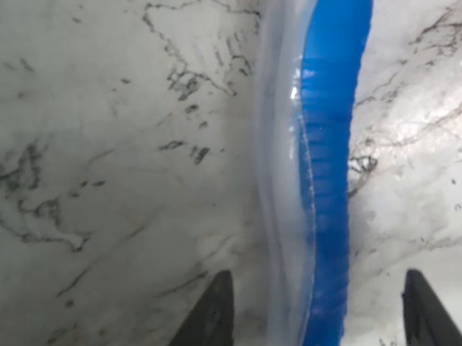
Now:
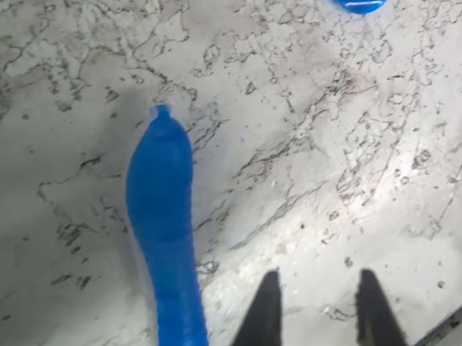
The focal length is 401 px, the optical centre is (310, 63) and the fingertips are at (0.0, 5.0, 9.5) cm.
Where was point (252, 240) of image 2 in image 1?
[425, 137]
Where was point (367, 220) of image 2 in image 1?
out of view
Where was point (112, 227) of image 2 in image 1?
[242, 86]
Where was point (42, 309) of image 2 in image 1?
[145, 180]
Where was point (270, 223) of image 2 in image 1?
[452, 117]
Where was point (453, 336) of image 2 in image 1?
out of view
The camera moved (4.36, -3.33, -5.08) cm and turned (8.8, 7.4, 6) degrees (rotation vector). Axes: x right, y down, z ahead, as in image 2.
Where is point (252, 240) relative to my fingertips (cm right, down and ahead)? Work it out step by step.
Match in image 1: (425, 137)
Lens distortion: small
With the camera's turn undone = (425, 137) rotated by (-8.8, -7.4, -6) degrees = (384, 190)
Disparity in x = 384 − 252 = 132 px
Pixels from centre = 384 − 310 = 74 px
Depth = (focal length × move right − pixels from centre × move ahead) / disparity = (401 × 4.36 − 74 × (-5.08)) / 132 = (1748.36 − (-375.92)) / 132 = 2124.28 / 132 = 16.1 cm
Right of the camera ≈ -2.3 cm
Down from the camera ≈ 6.7 cm
Offset = (right, down, depth) − fingertips = (-2.3, 6.7, 16.1) − (0.0, 5.0, 9.5) = (-2.3, 1.7, 6.6) cm
Between the fingers? no
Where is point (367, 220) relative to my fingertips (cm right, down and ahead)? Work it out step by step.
Match in image 1: out of view, so can't triangulate
Depth ≈ 17.9 cm
Right of the camera ≈ 2.6 cm
Down from the camera ≈ 6.6 cm
Offset = (right, down, depth) − fingertips = (2.6, 6.6, 17.9) − (0.0, 5.0, 9.5) = (2.6, 1.6, 8.4) cm
Between the fingers? no
